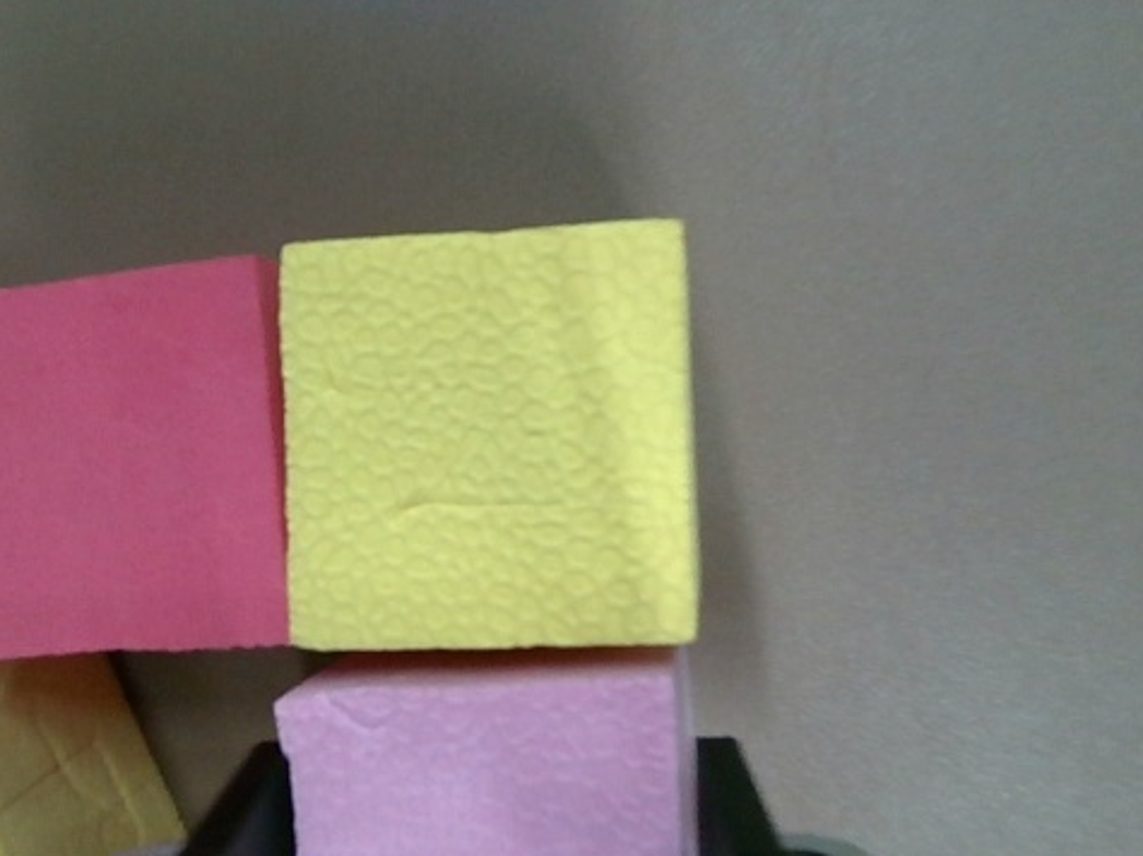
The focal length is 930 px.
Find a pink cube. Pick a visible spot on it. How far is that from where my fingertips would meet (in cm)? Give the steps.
Where the fingertips would meet: pixel (497, 770), depth ≈ 16.4 cm
Pink cube: pixel (482, 813), depth ≈ 13.9 cm
Ahead = object depth - fingertip depth = 13.9 - 16.4 = -2.5 cm
Right of the fingertips ≈ -0.1 cm
Down from the fingertips ≈ -0.3 cm
Total distance = sqrt(ahead^2 + right^2 + down^2) = sqrt((-2.5)^2 + (-0.1)^2 + (-0.3)^2) = 2.5 cm
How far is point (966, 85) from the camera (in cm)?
18.4
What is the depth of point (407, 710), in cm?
13.8
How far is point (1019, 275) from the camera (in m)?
0.182
